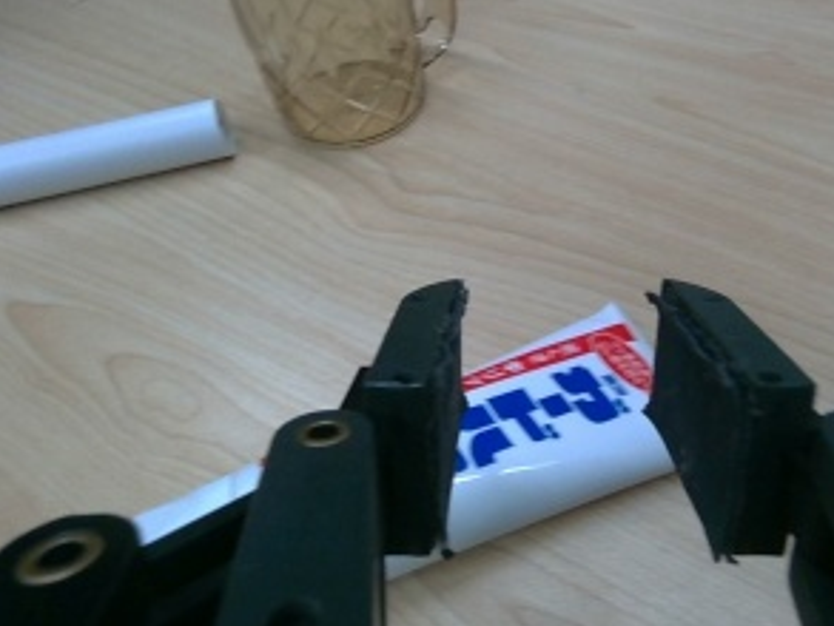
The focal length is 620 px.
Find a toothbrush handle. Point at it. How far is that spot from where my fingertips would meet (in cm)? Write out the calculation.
Where the fingertips would meet: pixel (557, 325), depth ≈ 11.2 cm
Toothbrush handle: pixel (64, 160), depth ≈ 25.9 cm
Ahead = object depth − fingertip depth = 25.9 − 11.2 = 14.7 cm
Right of the fingertips ≈ -19.6 cm
Down from the fingertips ≈ -6.1 cm
Straight-line distance = √(ahead² + right² + down²) = √(14.7² + (-19.6)² + (-6.1)²) = 25.2 cm
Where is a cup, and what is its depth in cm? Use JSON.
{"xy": [334, 35], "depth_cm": 24.7}
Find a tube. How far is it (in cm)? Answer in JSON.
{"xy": [562, 405], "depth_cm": 17.4}
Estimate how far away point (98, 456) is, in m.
0.196
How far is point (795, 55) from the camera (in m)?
0.308
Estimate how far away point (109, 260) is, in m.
0.247
